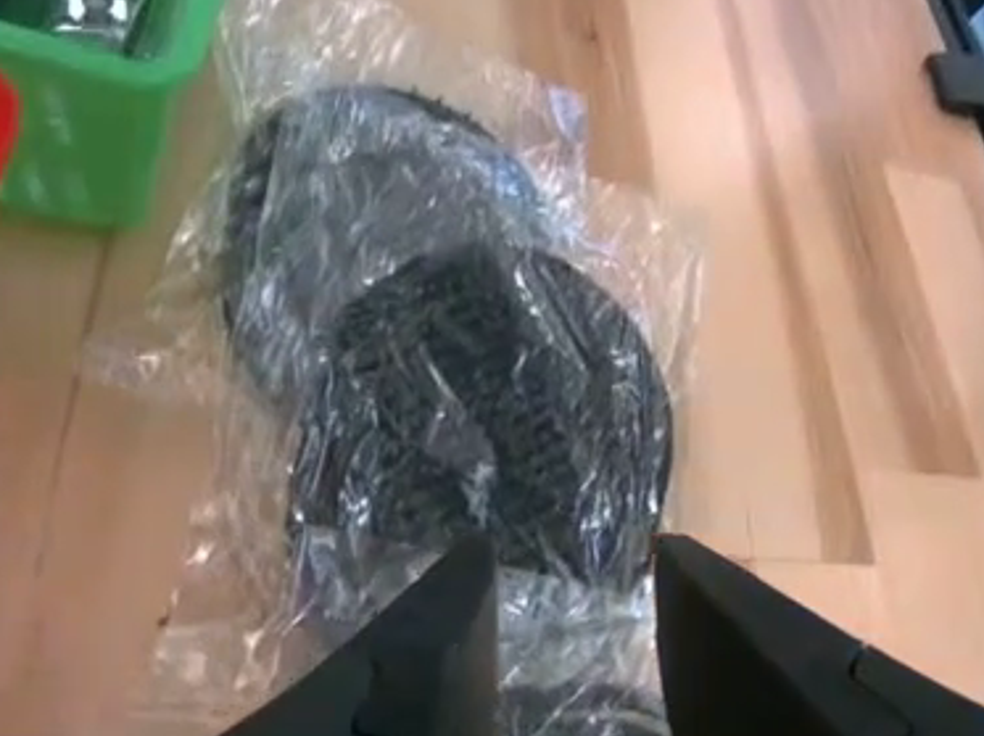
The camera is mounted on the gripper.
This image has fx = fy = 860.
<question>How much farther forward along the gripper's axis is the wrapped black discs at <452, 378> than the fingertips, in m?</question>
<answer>Around 0.065 meters</answer>
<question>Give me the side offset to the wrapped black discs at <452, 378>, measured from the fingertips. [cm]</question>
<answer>Left by 2.2 centimeters</answer>
